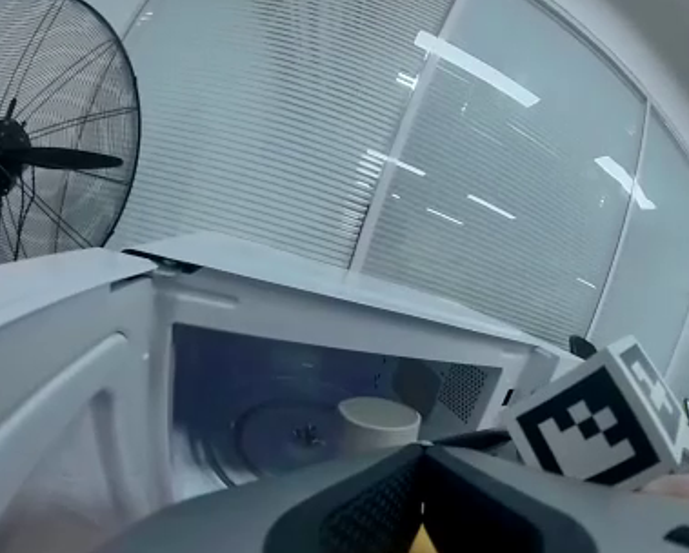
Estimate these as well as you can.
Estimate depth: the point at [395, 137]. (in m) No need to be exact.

Close to 0.82m.

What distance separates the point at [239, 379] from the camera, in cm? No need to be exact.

40cm.

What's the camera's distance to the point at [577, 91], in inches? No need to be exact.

31in, roughly.

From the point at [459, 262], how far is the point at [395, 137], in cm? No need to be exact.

Approximately 45cm.

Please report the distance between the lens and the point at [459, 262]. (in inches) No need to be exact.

34in or so.

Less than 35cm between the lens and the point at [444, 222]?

no

